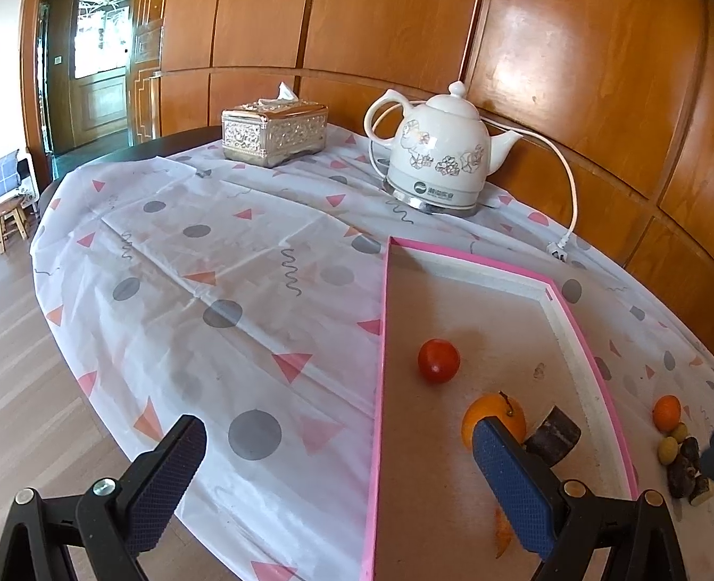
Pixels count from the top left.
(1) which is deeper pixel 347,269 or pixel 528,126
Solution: Pixel 528,126
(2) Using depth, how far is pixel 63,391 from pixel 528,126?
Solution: Roughly 69.4 centimetres
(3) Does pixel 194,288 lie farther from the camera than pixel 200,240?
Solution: No
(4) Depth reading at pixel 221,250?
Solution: Roughly 29.7 centimetres
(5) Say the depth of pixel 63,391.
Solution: Roughly 17.6 centimetres
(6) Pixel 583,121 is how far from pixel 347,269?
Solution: Roughly 46.9 centimetres
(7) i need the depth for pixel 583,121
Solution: Roughly 38.5 centimetres
